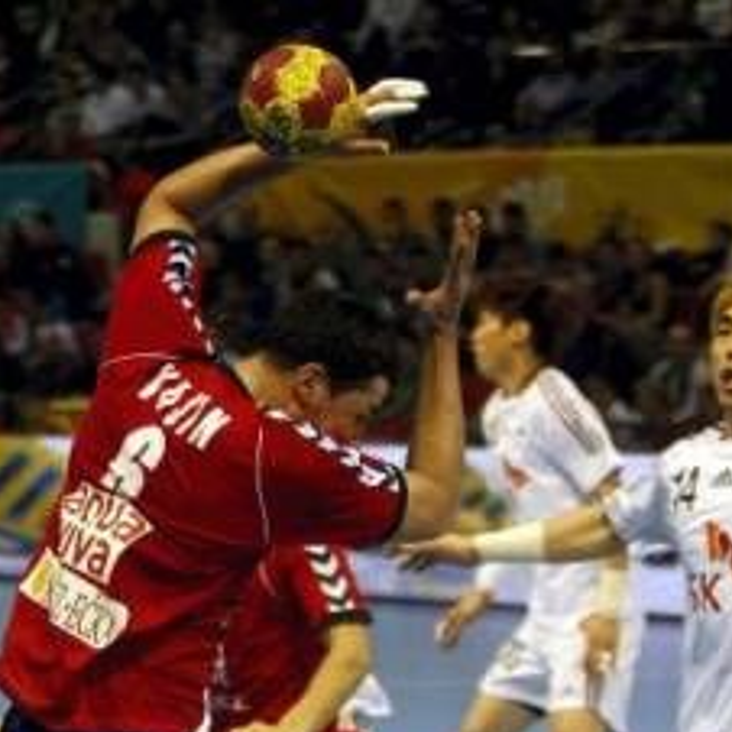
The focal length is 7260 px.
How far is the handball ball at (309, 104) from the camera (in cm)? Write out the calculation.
Edges: (238, 103), (362, 103)
Physical span ≈ 21.2 cm
Span in pixels = 362 - 238 = 124 px
Distance from the camera = focal length * physical span / span in pixels = 7260 * 21.2 / 124 = 1241.2 cm
